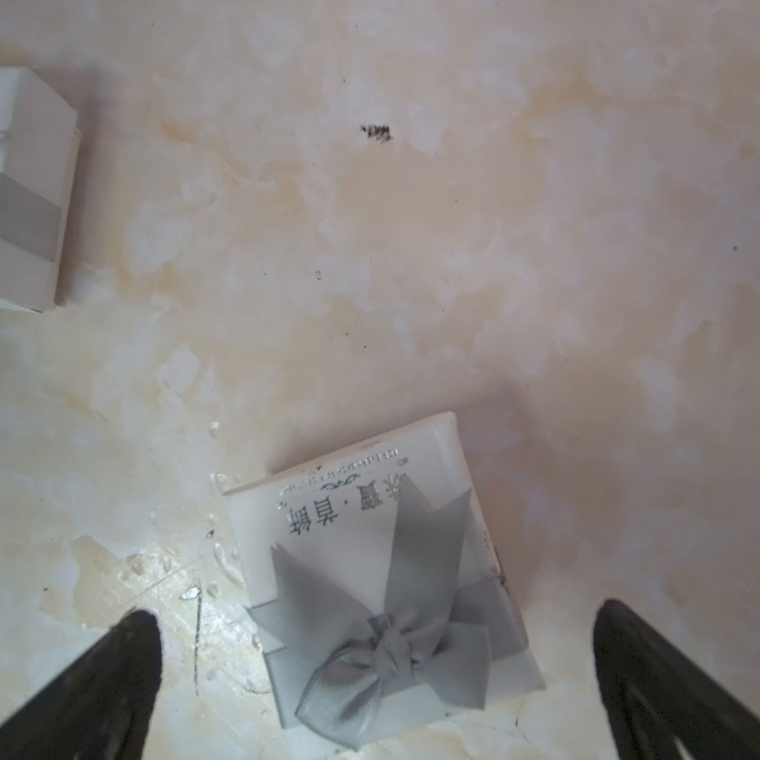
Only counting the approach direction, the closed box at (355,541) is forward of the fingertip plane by 3 cm.
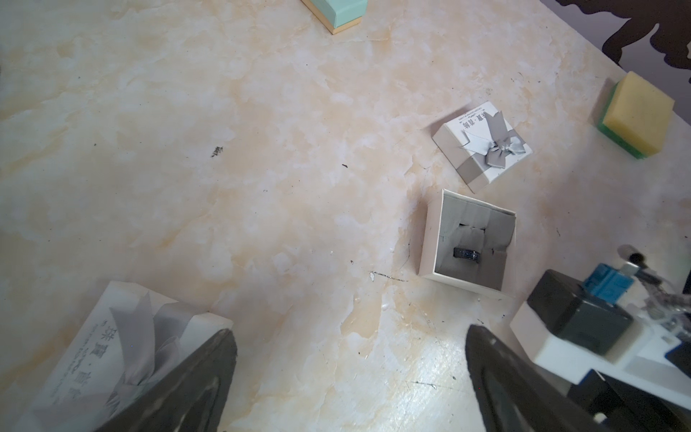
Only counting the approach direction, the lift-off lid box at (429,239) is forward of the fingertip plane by 12 cm.
